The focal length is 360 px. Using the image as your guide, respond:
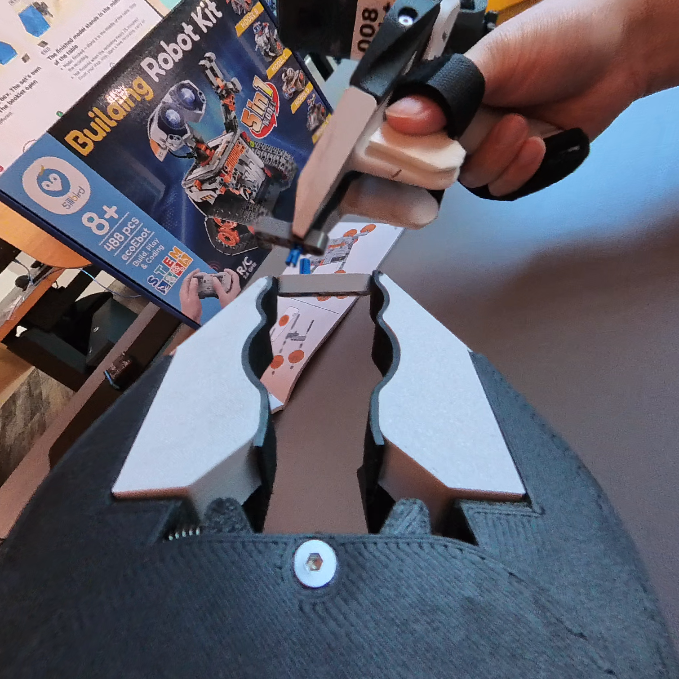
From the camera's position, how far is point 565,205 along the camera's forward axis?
232mm

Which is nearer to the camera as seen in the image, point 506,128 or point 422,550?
point 422,550

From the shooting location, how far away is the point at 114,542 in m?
0.058

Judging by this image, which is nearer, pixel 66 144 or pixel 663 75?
pixel 663 75

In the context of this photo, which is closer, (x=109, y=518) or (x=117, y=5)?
(x=109, y=518)

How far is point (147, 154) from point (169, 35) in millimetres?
109

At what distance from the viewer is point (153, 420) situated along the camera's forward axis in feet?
0.250

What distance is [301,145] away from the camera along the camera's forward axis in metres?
0.422

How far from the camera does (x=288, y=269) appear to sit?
0.384 m

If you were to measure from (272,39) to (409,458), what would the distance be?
1.530 ft

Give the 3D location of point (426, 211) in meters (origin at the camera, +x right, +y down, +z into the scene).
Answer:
(0.044, -0.067, 0.182)

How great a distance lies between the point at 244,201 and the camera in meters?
0.394

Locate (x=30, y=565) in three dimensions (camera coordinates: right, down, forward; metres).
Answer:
(-0.046, 0.033, 0.055)

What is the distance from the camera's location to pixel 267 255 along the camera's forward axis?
1.425 feet

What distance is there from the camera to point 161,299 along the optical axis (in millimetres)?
365

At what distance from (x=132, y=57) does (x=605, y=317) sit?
16.11 inches

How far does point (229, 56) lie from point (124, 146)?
0.144 meters

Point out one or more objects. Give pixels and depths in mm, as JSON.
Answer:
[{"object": "grey table", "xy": [595, 370], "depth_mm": 176}, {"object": "short grey beam", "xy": [323, 282], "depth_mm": 149}, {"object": "thin grey holed beam", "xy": [268, 227], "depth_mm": 148}, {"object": "blue kit box", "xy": [156, 142], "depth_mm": 322}]
